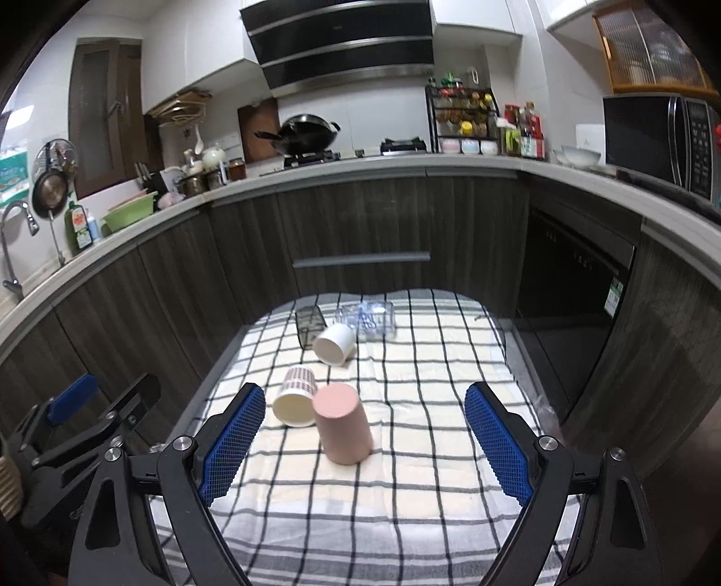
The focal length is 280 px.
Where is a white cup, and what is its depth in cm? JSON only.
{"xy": [334, 345], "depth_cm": 50.4}
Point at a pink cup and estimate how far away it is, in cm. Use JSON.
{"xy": [341, 420], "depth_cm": 30.5}
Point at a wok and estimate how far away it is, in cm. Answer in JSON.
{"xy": [304, 133], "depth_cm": 102.3}
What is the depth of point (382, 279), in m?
1.182
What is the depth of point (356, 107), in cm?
124.8
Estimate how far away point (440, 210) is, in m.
0.989
